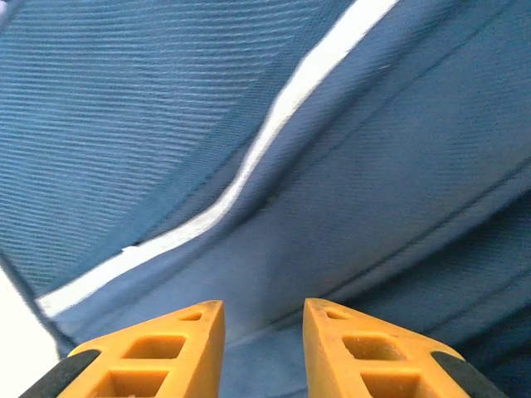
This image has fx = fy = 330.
Measured along the approach axis, the fingertips are short of the white reflective strip near (262, 141) by 1 inch.
To point right at the white reflective strip near (262, 141), the image-frame shift for the gripper is up.
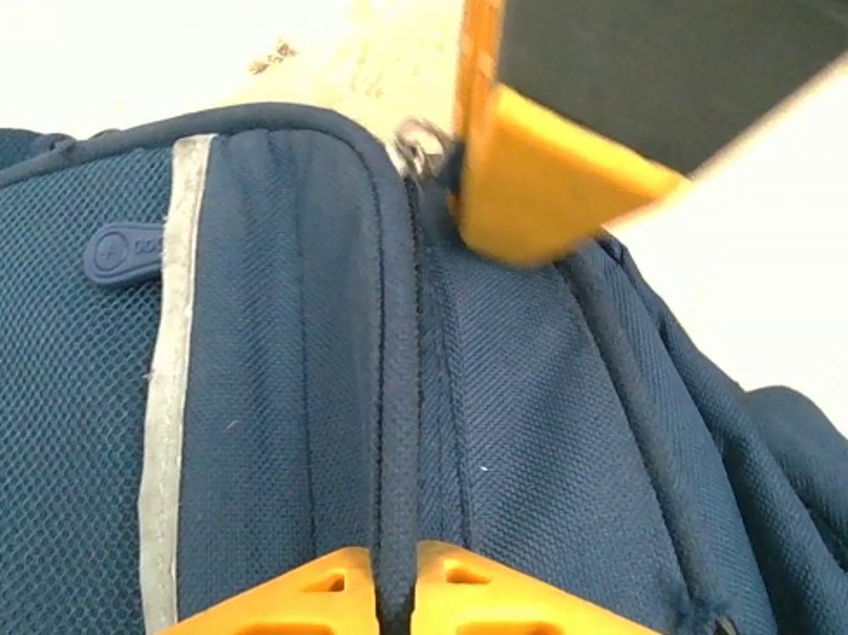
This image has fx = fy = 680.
Measured along the approach axis, the fingertips are short of the student bag near (289, 352) by 2 inches.
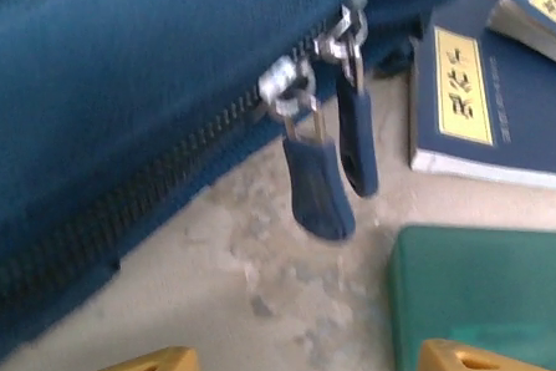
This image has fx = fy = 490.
Measured along the approach axis, the fingertips are short of the dark green pencil case near (555, 290) by 3 inches.
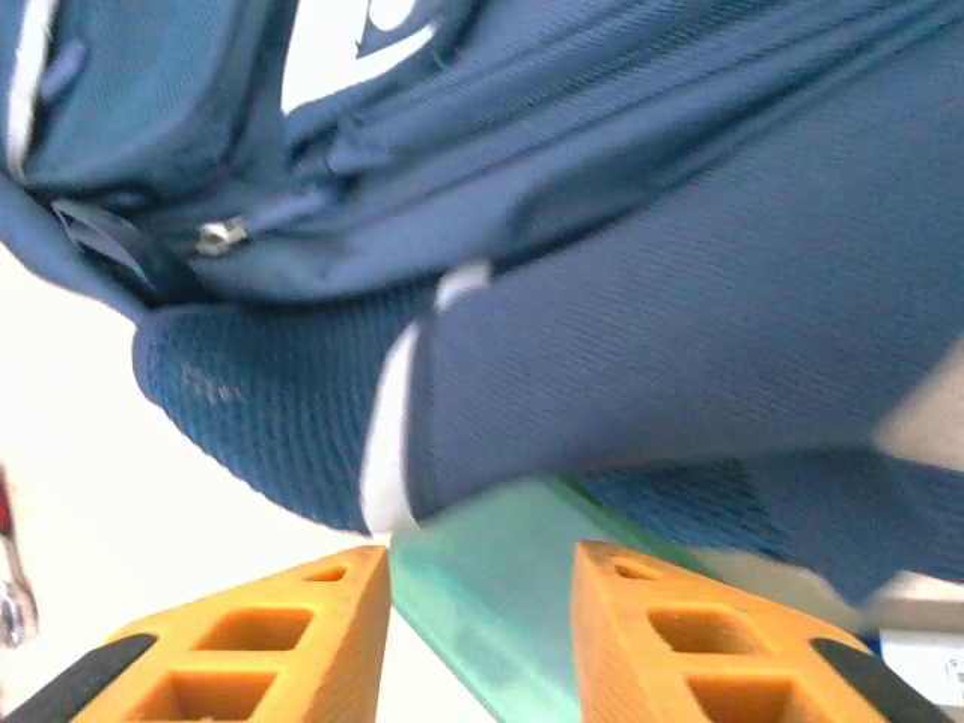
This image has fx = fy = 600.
Measured along the approach axis, the fingertips are short of the green pencil case near (497, 603) by 2 inches.
